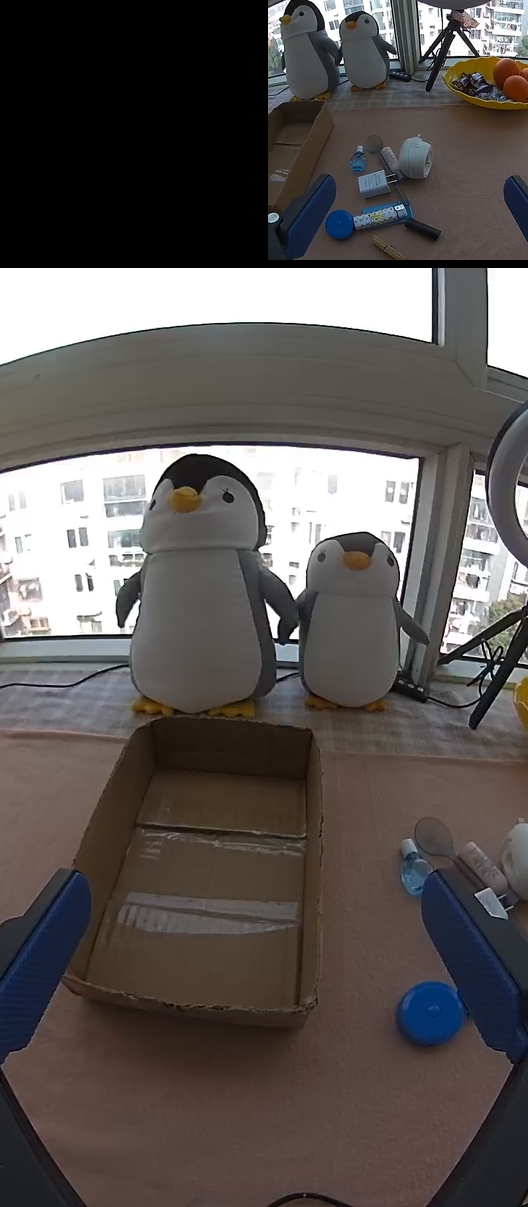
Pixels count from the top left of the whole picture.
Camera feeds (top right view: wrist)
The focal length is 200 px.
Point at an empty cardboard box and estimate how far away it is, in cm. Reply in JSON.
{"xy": [282, 155], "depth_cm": 37.2}
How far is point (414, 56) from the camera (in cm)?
56.4
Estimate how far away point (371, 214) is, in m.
0.266
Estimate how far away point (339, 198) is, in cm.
30.3
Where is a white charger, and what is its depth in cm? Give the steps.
Pixel: (375, 183)
Endpoints: (373, 172), (380, 194)
Size in the image = √((380 - 373)² + (194 - 172)²) = 23 px
True size ≈ 3.7 cm
Depth = focal length × true size / size in the image = 200 × 3.7 / 23 = 32.2 cm
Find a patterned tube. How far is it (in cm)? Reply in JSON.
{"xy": [375, 218], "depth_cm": 26.2}
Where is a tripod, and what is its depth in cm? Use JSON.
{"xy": [446, 41], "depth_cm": 45.9}
